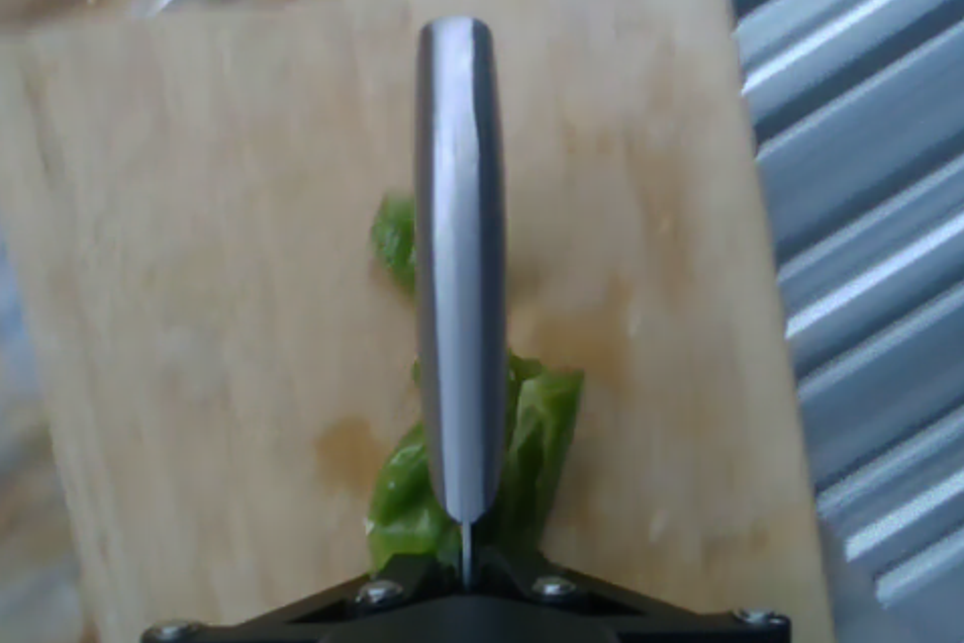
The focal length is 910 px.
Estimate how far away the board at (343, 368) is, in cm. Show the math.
Physical span ≈ 23.4 cm
Edge pixels: (48, 413), (778, 304)
Span in the image = √((778 − 48)² + (413 − 304)²) = 738 px
Distance from the camera = focal length × physical span ÷ span in the image = 910 × 23.4 ÷ 738 = 28.9 cm
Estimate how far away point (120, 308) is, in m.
0.283
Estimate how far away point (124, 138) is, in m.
0.277
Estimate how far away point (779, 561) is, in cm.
29.9
